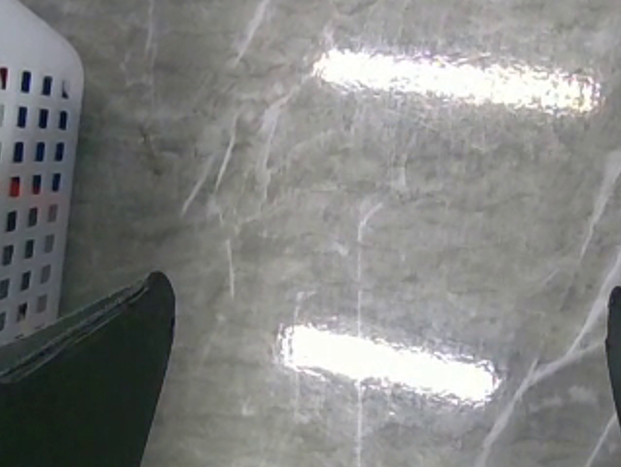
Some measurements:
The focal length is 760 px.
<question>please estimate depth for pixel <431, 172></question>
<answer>24.5 centimetres</answer>
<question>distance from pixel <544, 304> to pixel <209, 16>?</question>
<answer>15.0 centimetres</answer>
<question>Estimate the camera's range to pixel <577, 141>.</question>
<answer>22.7 centimetres</answer>
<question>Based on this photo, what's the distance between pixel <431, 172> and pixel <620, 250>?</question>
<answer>6.4 centimetres</answer>
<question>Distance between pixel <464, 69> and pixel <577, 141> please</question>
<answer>4.3 centimetres</answer>
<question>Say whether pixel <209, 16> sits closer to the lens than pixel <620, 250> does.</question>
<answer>no</answer>
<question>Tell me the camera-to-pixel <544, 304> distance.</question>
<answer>23.5 centimetres</answer>
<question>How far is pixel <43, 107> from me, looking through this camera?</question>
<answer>25.3 centimetres</answer>
